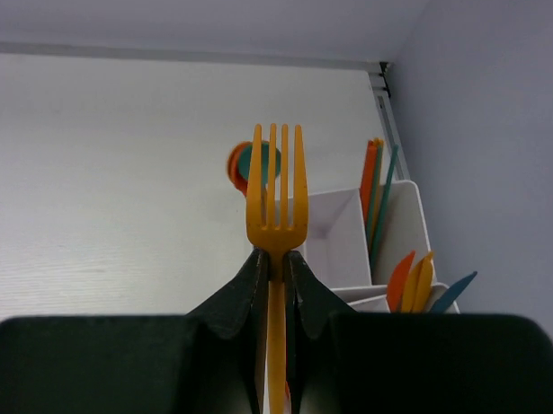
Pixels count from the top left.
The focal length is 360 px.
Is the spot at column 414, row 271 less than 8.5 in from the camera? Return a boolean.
False

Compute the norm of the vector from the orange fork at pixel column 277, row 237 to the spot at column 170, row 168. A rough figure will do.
33 cm

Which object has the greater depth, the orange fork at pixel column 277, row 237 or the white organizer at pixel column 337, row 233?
The white organizer

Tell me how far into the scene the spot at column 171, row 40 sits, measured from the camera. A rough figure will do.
51 cm

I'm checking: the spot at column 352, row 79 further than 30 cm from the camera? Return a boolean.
True

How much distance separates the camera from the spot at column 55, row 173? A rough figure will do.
40 cm

